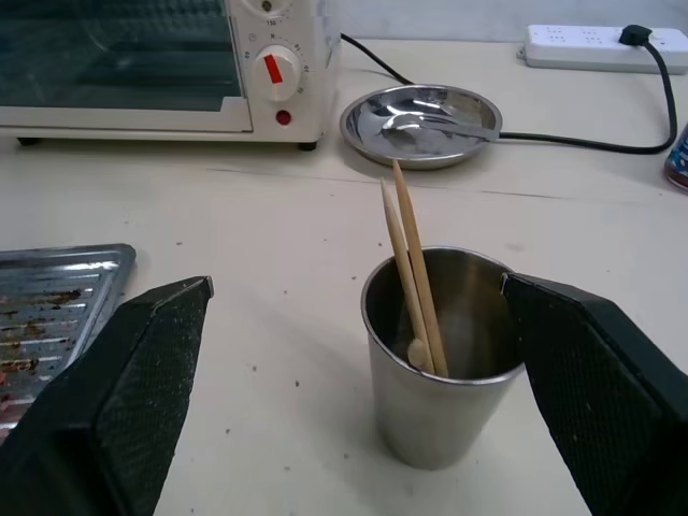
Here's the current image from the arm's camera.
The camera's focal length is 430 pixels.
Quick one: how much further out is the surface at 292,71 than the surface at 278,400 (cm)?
10.9

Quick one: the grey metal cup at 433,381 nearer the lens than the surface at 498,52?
Yes

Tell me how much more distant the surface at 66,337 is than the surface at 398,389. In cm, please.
10.3

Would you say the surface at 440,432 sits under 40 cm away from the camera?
Yes

